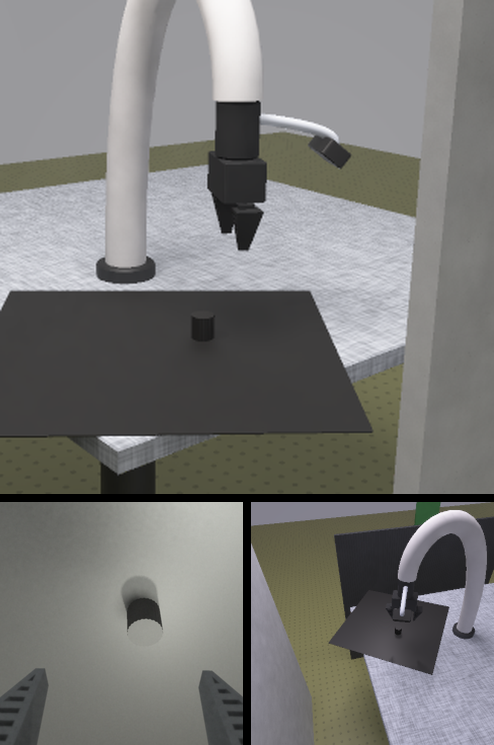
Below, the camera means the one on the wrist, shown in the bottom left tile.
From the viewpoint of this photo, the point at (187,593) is 0.260m away.
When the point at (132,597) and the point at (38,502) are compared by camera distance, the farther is the point at (132,597).
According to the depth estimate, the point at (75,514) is 0.220m from the camera.
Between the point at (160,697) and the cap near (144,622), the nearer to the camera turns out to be the cap near (144,622).
